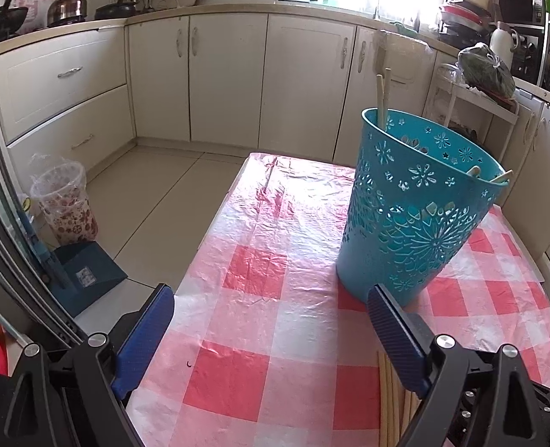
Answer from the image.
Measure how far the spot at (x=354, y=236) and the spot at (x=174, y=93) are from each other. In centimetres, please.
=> 126.0 cm.
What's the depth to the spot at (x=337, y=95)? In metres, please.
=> 1.017 m.
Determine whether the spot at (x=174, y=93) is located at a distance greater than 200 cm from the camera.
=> No.
